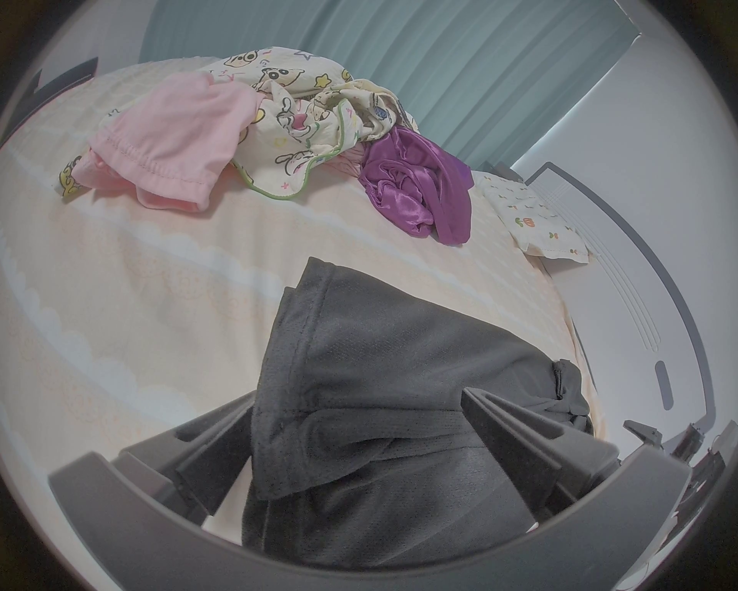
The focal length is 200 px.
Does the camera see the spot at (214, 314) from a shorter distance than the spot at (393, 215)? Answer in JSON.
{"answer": true}
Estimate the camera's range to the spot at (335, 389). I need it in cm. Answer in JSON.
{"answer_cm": 8.1}
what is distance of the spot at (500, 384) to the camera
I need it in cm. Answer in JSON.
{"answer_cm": 14.8}
